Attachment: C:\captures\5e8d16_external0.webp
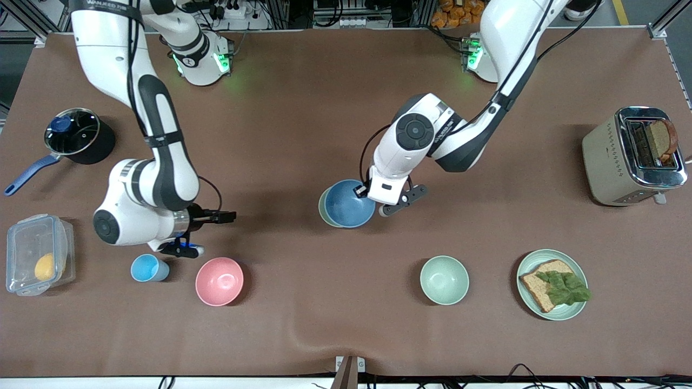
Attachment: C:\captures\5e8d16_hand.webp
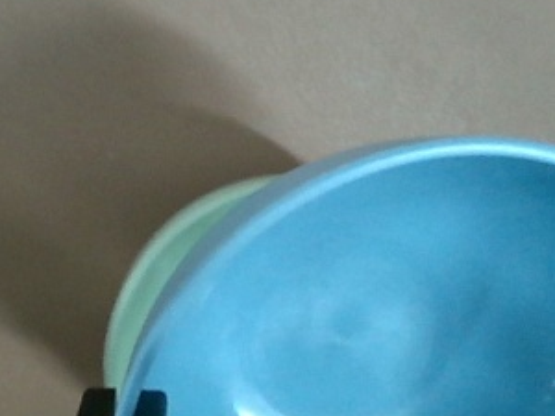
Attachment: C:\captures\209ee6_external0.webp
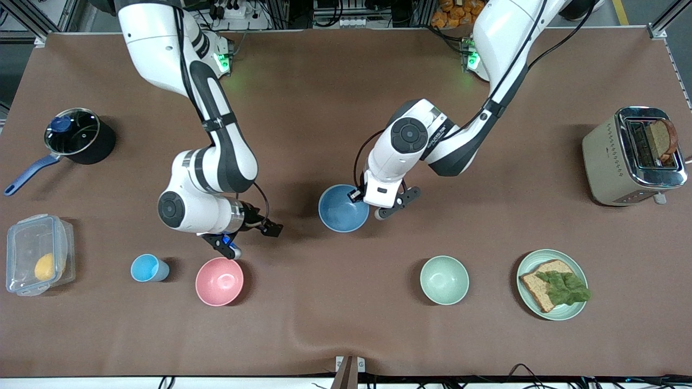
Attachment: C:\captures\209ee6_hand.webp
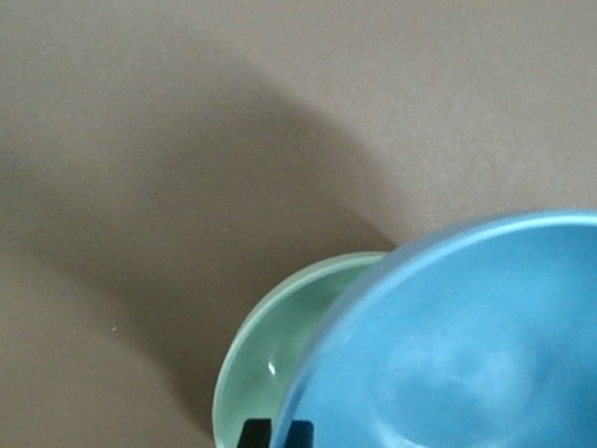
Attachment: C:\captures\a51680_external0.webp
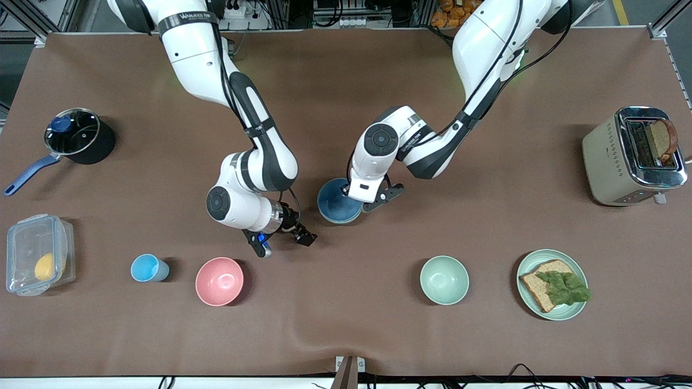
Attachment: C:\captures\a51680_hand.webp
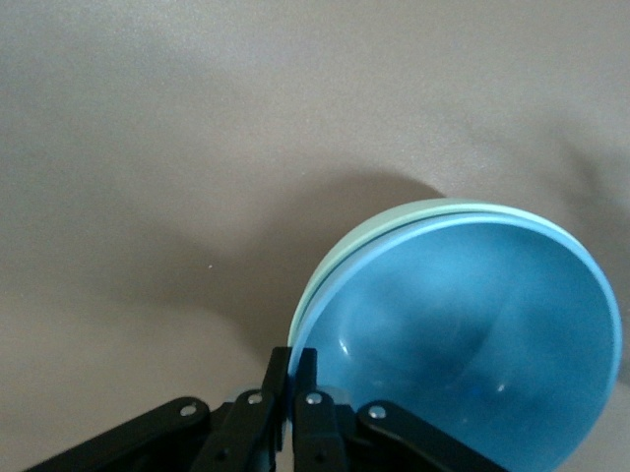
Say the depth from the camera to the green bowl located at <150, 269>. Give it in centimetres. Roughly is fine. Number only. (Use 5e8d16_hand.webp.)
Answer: 26
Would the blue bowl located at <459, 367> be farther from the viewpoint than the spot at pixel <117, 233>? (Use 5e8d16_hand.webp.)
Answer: no
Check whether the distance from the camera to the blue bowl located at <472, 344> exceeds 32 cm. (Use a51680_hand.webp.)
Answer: no
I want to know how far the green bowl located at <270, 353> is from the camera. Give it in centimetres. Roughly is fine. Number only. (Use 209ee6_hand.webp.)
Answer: 26
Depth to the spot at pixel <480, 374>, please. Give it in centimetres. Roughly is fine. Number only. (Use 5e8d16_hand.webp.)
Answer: 20
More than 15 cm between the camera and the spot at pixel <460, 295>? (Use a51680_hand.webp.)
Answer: yes
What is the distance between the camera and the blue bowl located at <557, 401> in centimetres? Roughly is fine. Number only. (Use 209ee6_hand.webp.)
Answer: 19
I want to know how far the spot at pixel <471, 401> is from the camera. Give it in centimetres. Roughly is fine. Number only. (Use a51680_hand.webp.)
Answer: 19
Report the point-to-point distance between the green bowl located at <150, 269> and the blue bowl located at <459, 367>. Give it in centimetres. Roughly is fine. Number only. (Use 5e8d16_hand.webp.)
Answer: 11
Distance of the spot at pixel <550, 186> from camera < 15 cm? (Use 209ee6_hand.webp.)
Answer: no
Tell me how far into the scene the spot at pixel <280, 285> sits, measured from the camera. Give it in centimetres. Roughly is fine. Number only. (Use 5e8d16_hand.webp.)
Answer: 19
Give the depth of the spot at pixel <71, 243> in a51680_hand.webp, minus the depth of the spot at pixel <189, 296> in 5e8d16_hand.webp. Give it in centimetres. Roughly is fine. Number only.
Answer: 6
